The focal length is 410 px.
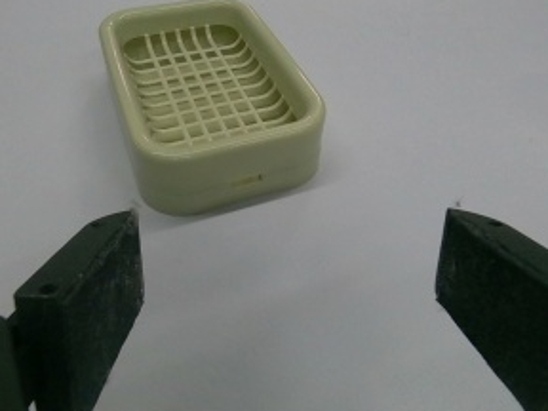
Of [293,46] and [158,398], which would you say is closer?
[158,398]

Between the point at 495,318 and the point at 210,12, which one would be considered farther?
the point at 210,12

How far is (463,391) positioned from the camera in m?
0.141

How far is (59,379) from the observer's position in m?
0.065

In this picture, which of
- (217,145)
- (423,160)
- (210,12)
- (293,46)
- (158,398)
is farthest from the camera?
(293,46)

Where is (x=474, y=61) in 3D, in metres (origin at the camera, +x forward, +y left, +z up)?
(0.272, -0.128, 0.092)

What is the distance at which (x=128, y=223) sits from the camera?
3.57 inches

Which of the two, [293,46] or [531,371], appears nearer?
[531,371]

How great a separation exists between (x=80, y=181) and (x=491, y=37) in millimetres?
282

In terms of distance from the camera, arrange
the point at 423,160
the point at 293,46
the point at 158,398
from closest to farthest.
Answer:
the point at 158,398 → the point at 423,160 → the point at 293,46

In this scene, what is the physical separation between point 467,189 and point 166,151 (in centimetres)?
14.0

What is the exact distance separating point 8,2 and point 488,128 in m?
0.321

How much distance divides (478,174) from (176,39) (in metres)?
0.176

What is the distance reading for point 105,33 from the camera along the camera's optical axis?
0.669ft

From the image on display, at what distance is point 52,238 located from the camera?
0.163 m

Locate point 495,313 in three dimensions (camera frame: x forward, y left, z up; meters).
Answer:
(0.083, -0.043, -0.021)

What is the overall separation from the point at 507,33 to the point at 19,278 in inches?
13.13

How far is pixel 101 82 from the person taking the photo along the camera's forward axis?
23.0 centimetres

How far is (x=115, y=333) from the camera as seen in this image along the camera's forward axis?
0.082 metres

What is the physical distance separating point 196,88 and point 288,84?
4.8 cm

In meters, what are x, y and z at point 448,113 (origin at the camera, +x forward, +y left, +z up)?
(0.236, -0.096, 0.051)

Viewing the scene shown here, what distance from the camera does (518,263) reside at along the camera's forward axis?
0.253 ft

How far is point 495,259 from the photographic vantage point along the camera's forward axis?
0.270 feet
